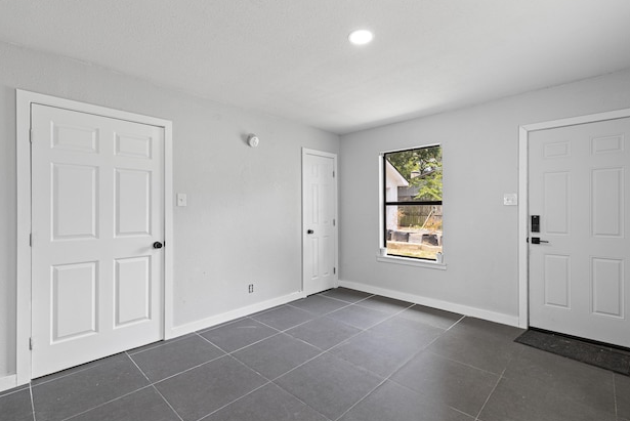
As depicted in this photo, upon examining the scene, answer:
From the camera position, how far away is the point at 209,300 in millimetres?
3368

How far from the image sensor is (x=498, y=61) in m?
2.54

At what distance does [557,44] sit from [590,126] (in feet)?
3.59

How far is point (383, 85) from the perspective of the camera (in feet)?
9.92

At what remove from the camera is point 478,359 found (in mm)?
2590

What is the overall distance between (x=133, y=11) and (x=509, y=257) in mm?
3979

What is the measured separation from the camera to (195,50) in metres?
2.38

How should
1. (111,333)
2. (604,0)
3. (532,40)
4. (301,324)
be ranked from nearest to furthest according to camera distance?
(604,0) → (532,40) → (111,333) → (301,324)

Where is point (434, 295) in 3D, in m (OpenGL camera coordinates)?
(1.56, -1.10, -3.95)

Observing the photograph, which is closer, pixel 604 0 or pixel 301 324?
pixel 604 0

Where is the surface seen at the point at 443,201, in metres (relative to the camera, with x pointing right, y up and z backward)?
(1.64, 0.12, -3.89)

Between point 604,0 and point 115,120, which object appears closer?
point 604,0

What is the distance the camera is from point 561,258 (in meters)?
3.04

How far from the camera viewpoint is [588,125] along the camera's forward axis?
289 centimetres

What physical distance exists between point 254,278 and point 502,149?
3.25m

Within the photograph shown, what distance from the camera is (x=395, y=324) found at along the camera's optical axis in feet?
11.1

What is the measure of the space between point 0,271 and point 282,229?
2653mm

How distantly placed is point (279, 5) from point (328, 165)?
3.06 meters

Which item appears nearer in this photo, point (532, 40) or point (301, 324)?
point (532, 40)

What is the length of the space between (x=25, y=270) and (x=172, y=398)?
1482mm

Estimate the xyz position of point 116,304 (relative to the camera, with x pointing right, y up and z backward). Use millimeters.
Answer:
(-1782, -847, -2755)

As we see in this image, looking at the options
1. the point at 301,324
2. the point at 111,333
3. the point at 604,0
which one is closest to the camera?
the point at 604,0

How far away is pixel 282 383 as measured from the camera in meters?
2.26
